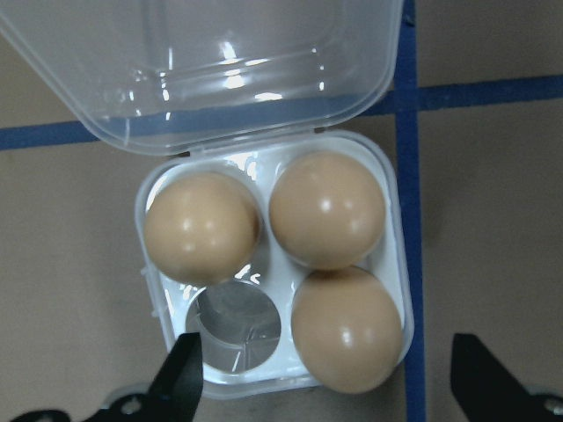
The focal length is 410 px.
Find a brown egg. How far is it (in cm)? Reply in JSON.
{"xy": [345, 316], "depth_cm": 14.3}
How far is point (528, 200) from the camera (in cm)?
18.7
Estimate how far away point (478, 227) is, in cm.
19.0
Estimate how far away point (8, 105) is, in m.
0.185
